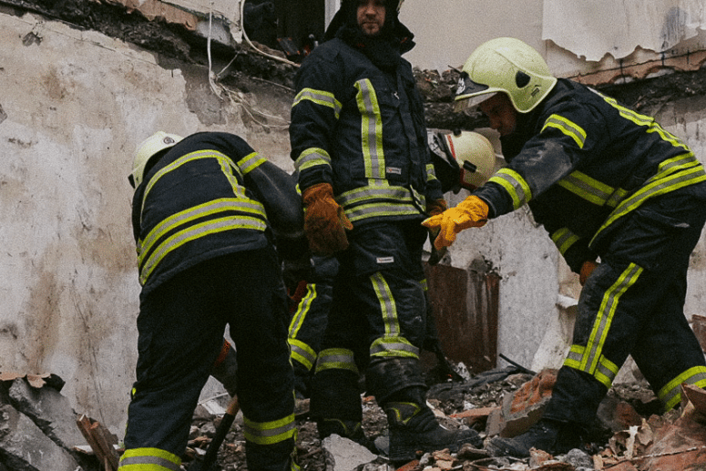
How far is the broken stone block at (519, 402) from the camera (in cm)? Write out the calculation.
Endpoints: (486, 433), (557, 371)
Actual size ≈ 41.0 cm
Size in pixels = sqrt((557 - 486)^2 + (433 - 371)^2) = 94 px
Focal length ≈ 1140 px
Distance from the camera = focal length * actual size / size in pixels = 1140 * 41.0 / 94 = 497.2 cm
